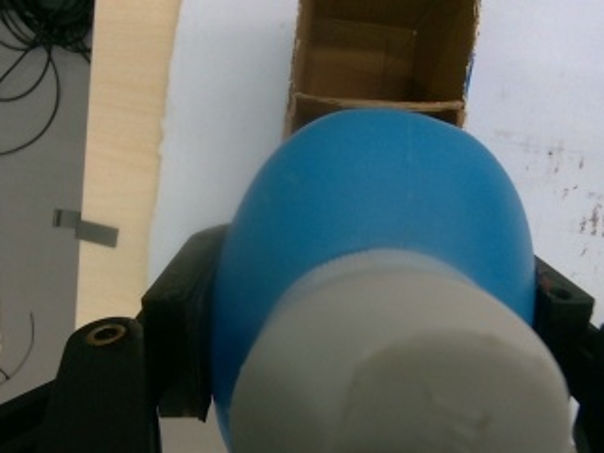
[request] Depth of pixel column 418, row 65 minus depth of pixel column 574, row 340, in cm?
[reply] 27.9 cm farther.
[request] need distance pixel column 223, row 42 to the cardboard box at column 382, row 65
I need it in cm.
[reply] Best guess: 15.2 cm.
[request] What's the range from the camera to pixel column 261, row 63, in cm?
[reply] Depth: 39.3 cm.
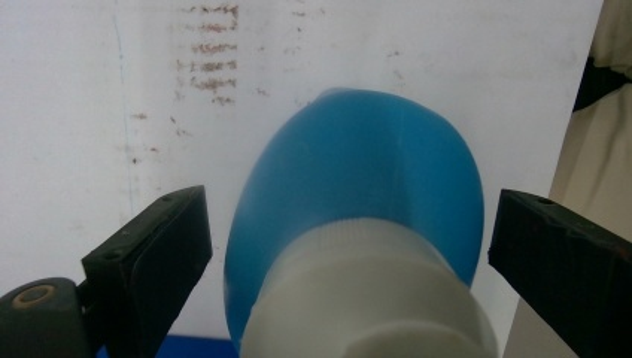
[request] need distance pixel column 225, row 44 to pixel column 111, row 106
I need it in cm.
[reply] Best guess: 9.0 cm.
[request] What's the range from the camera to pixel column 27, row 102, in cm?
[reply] Depth: 21.8 cm.
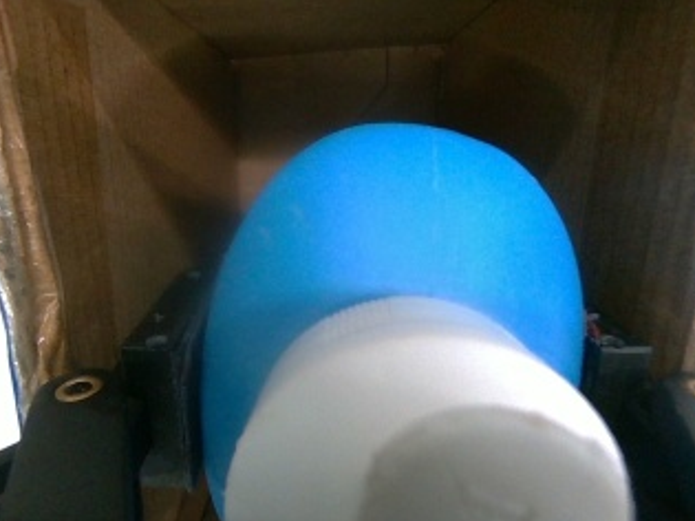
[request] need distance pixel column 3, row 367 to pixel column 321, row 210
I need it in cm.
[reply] Best guess: 27.9 cm.
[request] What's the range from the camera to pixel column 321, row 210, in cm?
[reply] Depth: 7.3 cm.
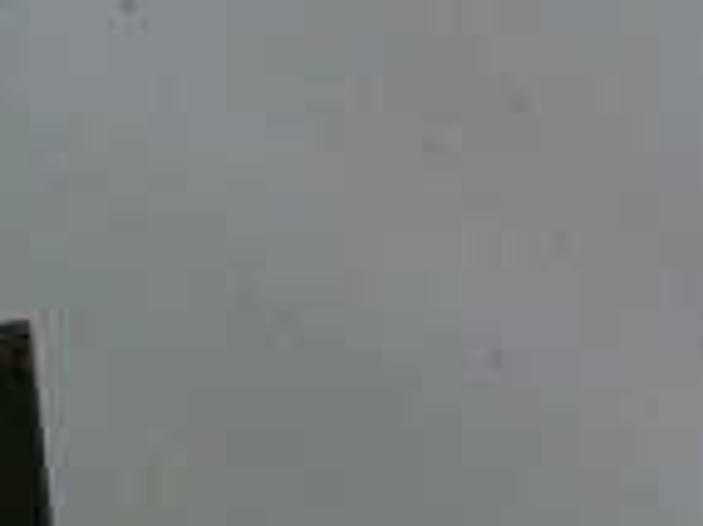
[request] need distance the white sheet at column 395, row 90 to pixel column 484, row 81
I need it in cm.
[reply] Best guess: 2.4 cm.
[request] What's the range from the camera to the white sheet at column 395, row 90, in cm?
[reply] Depth: 28.8 cm.
